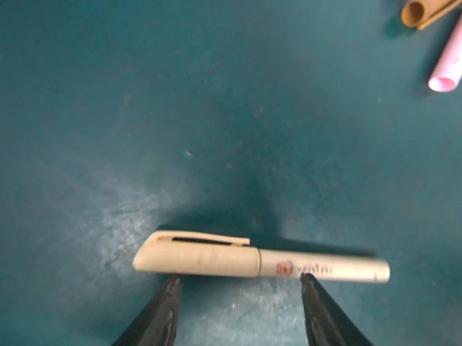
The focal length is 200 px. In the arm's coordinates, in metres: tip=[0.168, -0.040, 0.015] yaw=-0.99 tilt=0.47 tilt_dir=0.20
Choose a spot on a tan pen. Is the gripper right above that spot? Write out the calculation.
Tan pen: pixel (260, 263)
Going straight down, the gripper lands at: (232, 273)
Gap right in the image ≈ 0.012 m
Gap up in the image ≈ 0.009 m
Image right, in the arm's axes = (cos(yaw), sin(yaw)) = (cos(-0.99), sin(-0.99)) = (0.549, -0.836)
Image up, in the arm's axes = (-sin(yaw), cos(yaw)) = (0.836, 0.549)
Move = gap right · image right + gap up · image up = 0.012 · (0.549, -0.836) + 0.009 · (0.836, 0.549) = (0.014, -0.005) m
Target = tip + move = (0.168, -0.040) + (0.014, -0.005) = (0.182, -0.045) m
Length of the move = √(0.014² + (-0.005)²) = 0.015 m
Lined up (within 0.02 m)? 0.015 < 0.02, so yes
